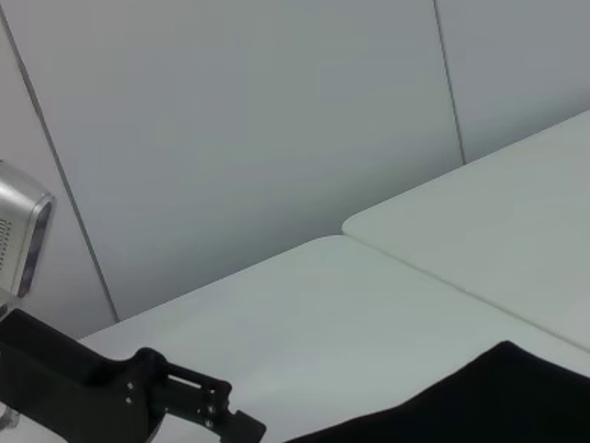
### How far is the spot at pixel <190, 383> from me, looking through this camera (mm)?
I'd estimate 475 millimeters.

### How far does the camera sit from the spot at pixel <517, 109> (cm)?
Around 97.9 centimeters.

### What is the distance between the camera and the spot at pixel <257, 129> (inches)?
34.3 inches or so.

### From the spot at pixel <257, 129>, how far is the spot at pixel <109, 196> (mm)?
My estimate is 150 millimeters.

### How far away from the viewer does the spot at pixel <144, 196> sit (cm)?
Roughly 85.1 centimeters.

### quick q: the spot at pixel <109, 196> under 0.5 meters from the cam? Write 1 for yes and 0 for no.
0

